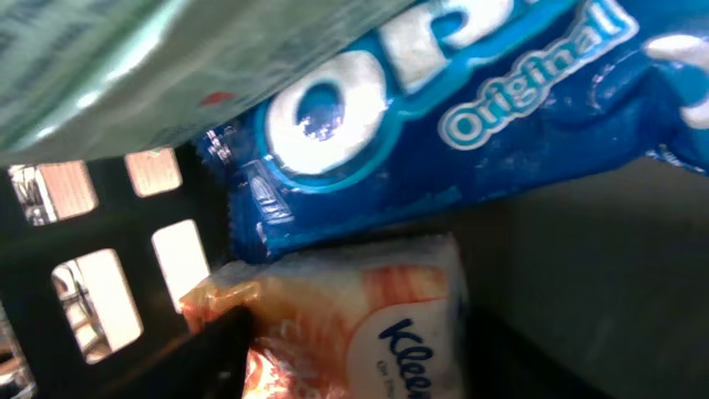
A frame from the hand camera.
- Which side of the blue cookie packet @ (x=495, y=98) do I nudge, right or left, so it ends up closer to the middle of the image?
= right
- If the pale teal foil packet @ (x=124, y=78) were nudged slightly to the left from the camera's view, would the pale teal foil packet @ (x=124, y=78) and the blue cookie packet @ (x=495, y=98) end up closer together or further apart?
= further apart
